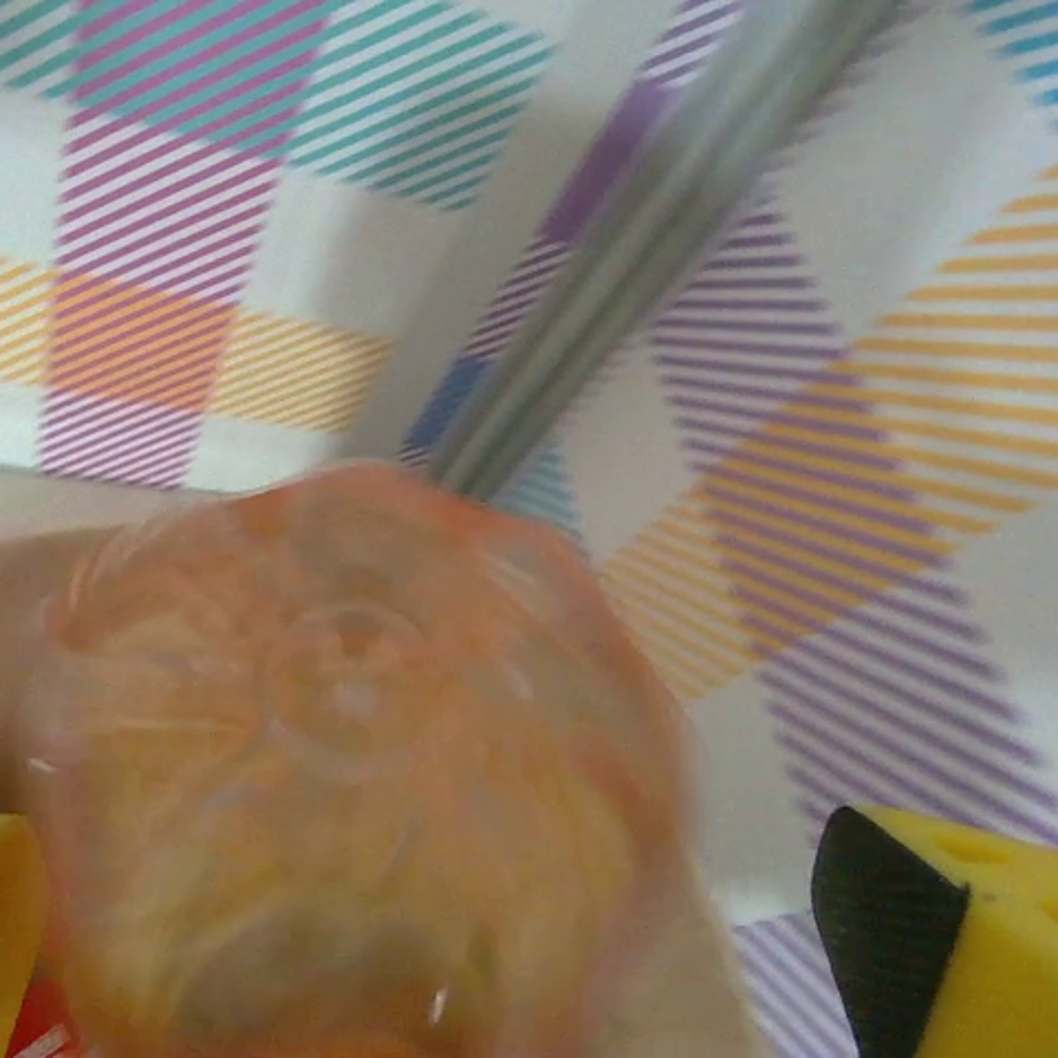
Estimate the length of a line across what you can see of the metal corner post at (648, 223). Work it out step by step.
Physical size ≈ 4.8 cm
Edges: (615, 196), (695, 262)
Apparent size = √((695 − 615)² + (262 − 196)²) = 104 px
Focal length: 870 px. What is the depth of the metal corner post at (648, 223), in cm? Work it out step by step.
Distance = focal length × physical size / apparent size = 870 × 4.8 / 104 = 40.2 cm
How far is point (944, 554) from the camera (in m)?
0.27
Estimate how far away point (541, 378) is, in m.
0.47
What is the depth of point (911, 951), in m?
0.08
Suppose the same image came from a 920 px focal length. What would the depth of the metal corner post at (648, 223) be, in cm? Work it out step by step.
Distance = focal length × physical size / apparent size = 920 × 4.8 / 104 = 42.5 cm
